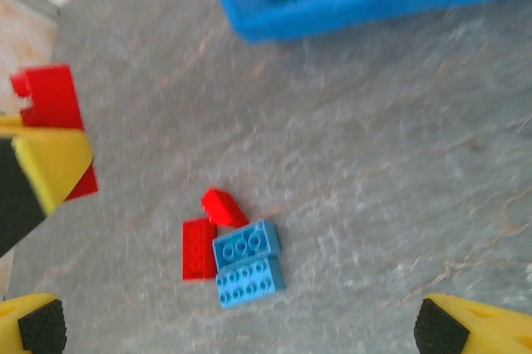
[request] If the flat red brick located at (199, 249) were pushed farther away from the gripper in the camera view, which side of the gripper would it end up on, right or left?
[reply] left
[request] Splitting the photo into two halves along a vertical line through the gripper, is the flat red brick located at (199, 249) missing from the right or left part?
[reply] right
